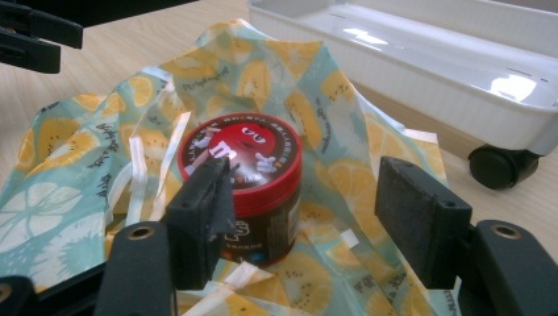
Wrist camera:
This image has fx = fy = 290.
Can you tell how far the jar at x=254, y=149 is from the camera? In mm, please. 146 millimeters.
Work out how far point x=153, y=229 is from the camera's viewpoint. In mm, please. 65 millimeters.
Looking at this photo, is point x=171, y=145 or point x=173, y=216 farther from where the picture was taken? Point x=171, y=145.
depth from camera for point x=409, y=248
In mm, please. 82 millimeters.
Depth to point x=494, y=173, please. In mm, please. 210 millimeters.
Tell me the distance from the viewpoint to point x=103, y=33. In mm, please. 467 millimeters.
camera to point x=507, y=74 distance pls
In mm, please. 277 millimeters.
The jar at x=254, y=149 and point x=507, y=74: distance? In mm, please. 280 millimeters.
